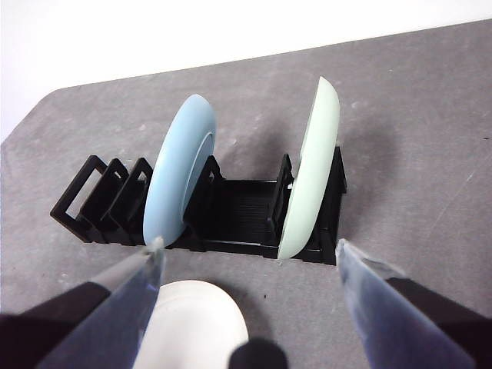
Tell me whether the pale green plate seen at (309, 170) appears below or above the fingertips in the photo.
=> above
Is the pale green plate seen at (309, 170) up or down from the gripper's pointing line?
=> down
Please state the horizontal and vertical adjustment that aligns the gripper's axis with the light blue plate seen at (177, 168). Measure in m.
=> left 0.075 m and down 0.042 m
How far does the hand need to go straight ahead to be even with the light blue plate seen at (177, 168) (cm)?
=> 22.1 cm
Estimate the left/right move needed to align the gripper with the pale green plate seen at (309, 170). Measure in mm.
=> right 48 mm
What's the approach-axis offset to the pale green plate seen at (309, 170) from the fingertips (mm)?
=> 155 mm
